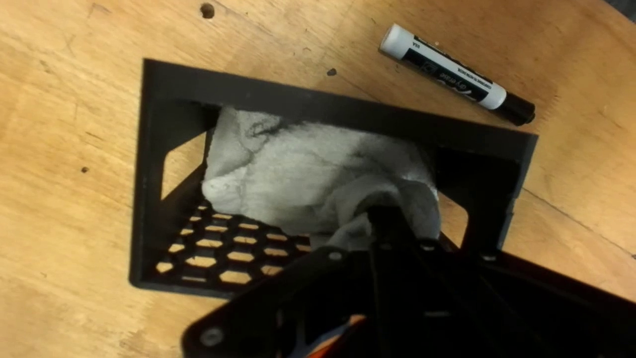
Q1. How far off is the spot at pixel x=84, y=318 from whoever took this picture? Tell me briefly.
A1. The spot at pixel x=84, y=318 is at a depth of 262 millimetres.

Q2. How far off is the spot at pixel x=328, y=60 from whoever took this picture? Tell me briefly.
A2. The spot at pixel x=328, y=60 is at a depth of 250 millimetres.

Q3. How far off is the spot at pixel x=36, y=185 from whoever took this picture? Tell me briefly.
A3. The spot at pixel x=36, y=185 is at a depth of 244 millimetres.

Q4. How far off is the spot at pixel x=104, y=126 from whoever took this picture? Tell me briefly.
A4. The spot at pixel x=104, y=126 is at a depth of 243 millimetres.

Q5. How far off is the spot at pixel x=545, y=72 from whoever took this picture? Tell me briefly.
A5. The spot at pixel x=545, y=72 is at a depth of 267 millimetres.

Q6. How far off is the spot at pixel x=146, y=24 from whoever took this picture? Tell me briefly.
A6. The spot at pixel x=146, y=24 is at a depth of 235 millimetres.

